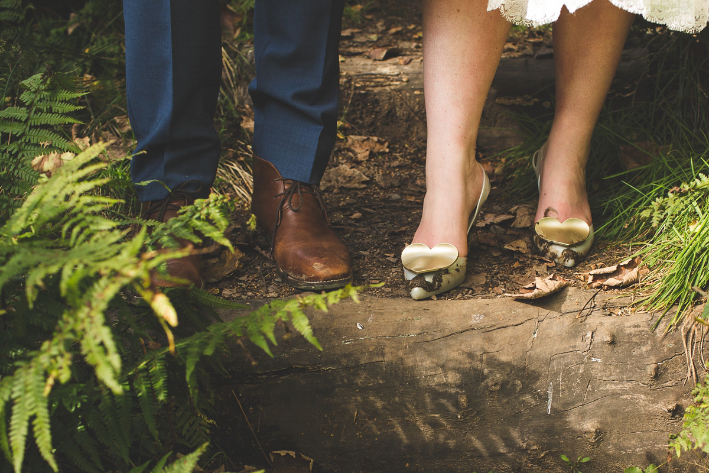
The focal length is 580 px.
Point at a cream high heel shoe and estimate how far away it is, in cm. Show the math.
Position in the image: (438, 260)
Edge pixels: (411, 295), (489, 180)
Span in pixels = √((489 - 411)² + (295 - 180)²) = 139 px
True span ≈ 17.2 cm
Depth = focal length × true span / span in pixels = 580 × 17.2 / 139 = 71.8 cm
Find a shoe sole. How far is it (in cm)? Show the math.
Position in the image: (315, 283)
Edge pixels: (283, 280), (351, 282)
Span in pixels = √((351 - 283)² + (282 - 280)²) = 68 px
True span ≈ 8.4 cm
Depth = focal length × true span / span in pixels = 580 × 8.4 / 68 = 71.6 cm
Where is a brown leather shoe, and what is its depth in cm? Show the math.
Position in the image: (298, 231)
Edge pixels: (254, 156), (333, 288)
Span in pixels = √((333 - 254)² + (288 - 156)²) = 154 px
True span ≈ 20.4 cm
Depth = focal length × true span / span in pixels = 580 × 20.4 / 154 = 76.8 cm
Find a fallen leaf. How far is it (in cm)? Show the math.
Position in the image: (542, 287)
Edge pixels: (510, 296), (570, 281)
Span in pixels = √((570 - 510)² + (296 - 281)²) = 62 px
True span ≈ 7.6 cm
Depth = focal length × true span / span in pixels = 580 × 7.6 / 62 = 71.1 cm
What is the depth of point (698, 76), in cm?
98.6
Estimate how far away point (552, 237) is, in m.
0.78
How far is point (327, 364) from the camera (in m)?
0.67
